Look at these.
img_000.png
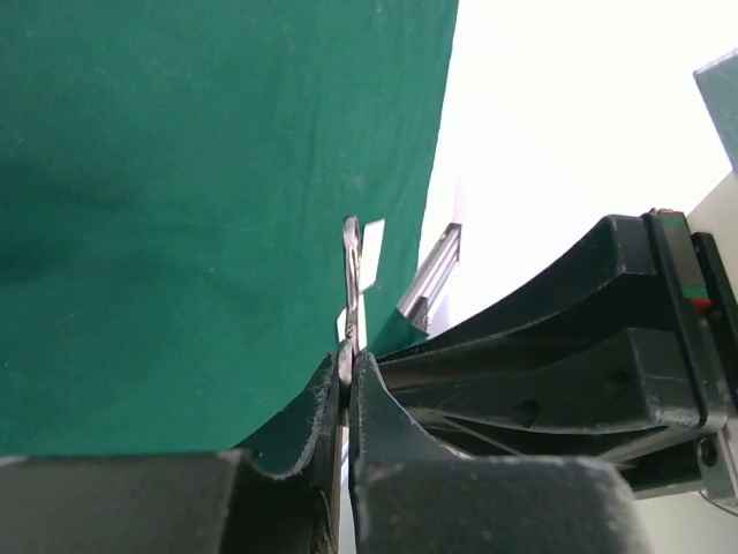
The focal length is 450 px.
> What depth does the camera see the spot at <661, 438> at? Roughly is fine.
Approx. 11 cm.
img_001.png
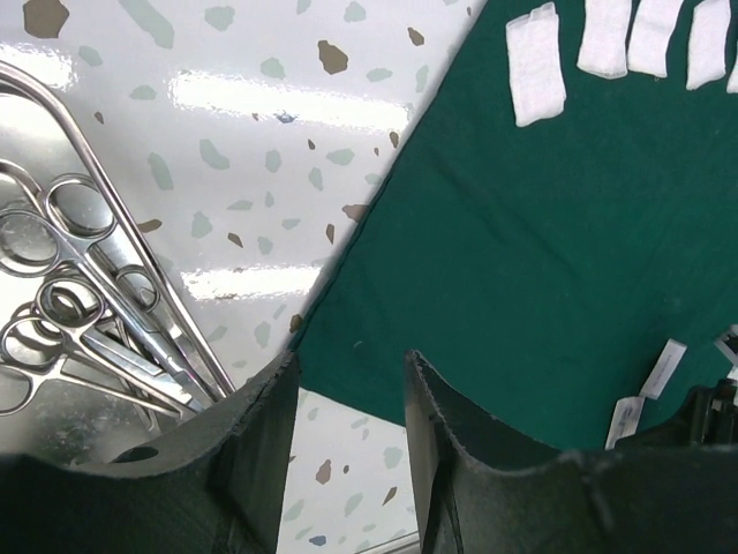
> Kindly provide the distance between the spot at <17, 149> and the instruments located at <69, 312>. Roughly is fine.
Approx. 8 cm.
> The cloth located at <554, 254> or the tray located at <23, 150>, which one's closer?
The tray.
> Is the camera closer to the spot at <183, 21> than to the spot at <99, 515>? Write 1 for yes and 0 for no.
0
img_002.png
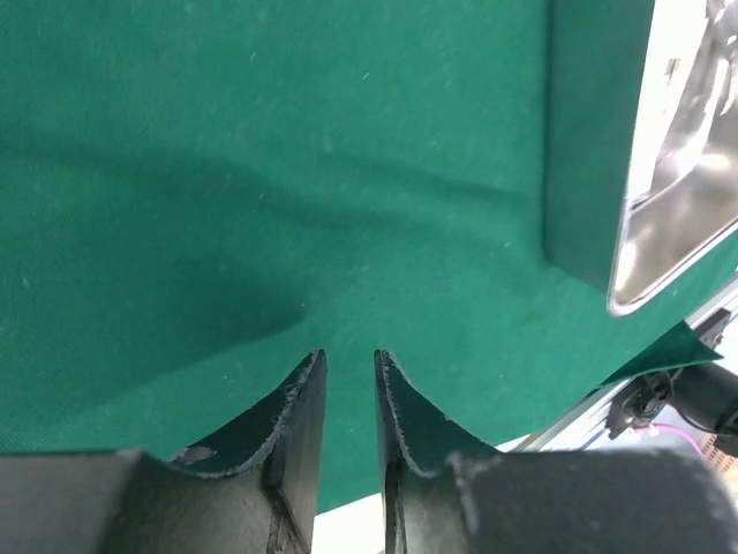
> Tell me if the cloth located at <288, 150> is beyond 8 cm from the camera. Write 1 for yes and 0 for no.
1
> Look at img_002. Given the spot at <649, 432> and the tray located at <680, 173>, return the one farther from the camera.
The spot at <649, 432>.
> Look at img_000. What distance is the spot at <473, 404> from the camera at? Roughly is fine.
Approx. 15 cm.
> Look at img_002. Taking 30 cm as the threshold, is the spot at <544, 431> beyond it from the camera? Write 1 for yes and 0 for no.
1
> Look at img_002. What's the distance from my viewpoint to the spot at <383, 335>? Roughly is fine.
Approx. 20 cm.
